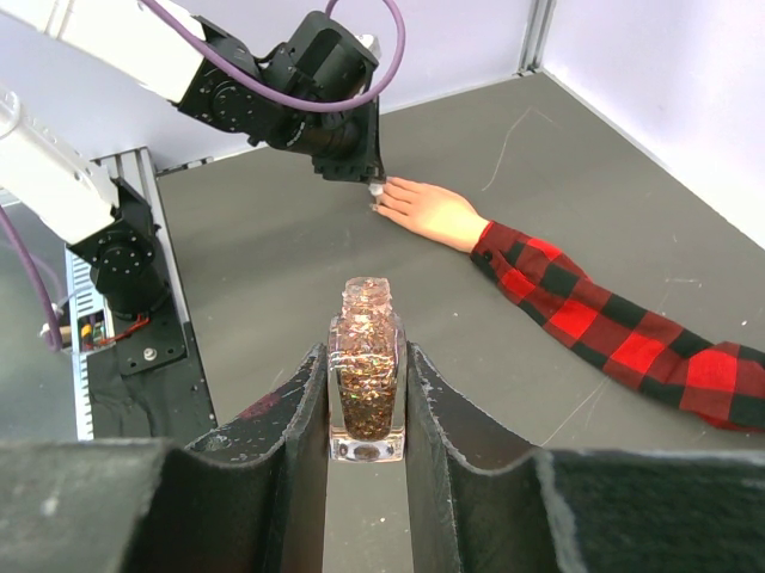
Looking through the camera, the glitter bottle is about 11.9 cm away.
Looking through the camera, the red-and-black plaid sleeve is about 43.6 cm away.
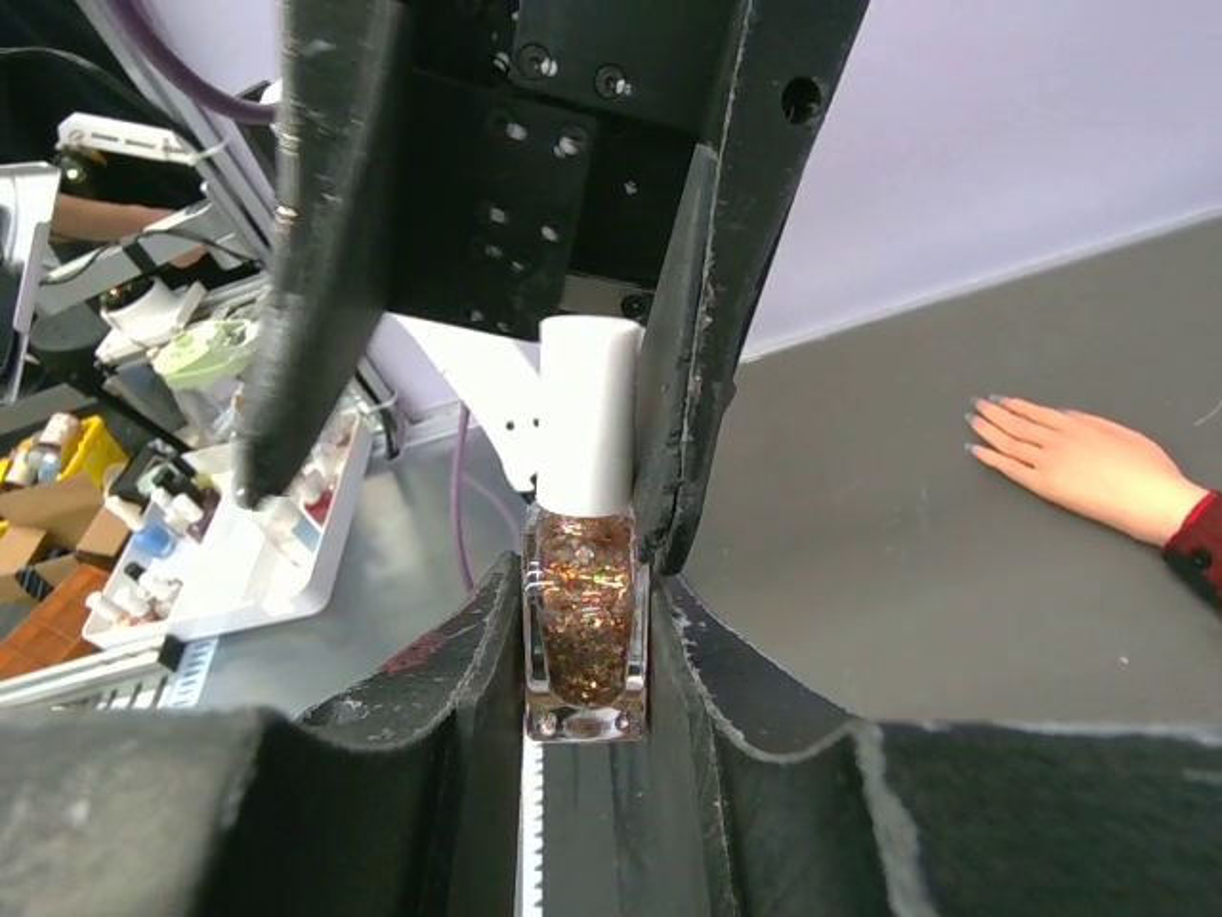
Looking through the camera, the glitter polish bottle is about 11.5 cm away.
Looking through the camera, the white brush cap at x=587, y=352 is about 11.4 cm away.
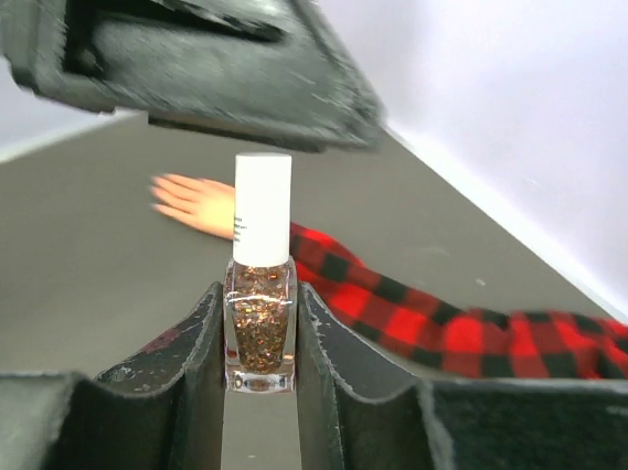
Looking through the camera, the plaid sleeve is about 48.4 cm away.
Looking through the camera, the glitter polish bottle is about 11.9 cm away.
